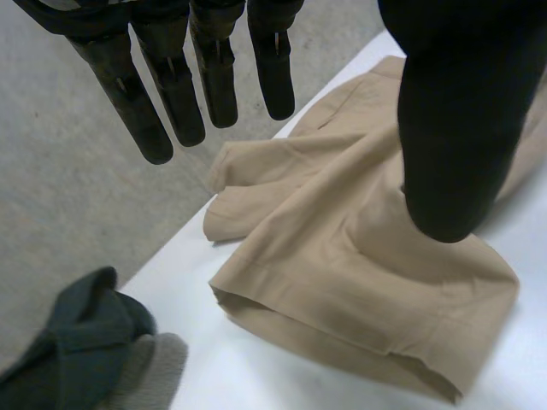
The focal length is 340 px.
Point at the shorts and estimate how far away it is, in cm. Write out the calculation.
Location: (78, 342)
Opposite edges: (43, 329), (119, 384)
Apparent size = sqrt((119 - 43)**2 + (384 - 329)**2) = 94 px
Actual size ~ 8.3 cm
Distance from the camera = focal length * actual size / apparent size = 340 * 8.3 / 94 = 30.0 cm
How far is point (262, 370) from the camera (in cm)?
27.4
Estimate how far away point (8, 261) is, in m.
0.561
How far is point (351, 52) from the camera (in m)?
0.881
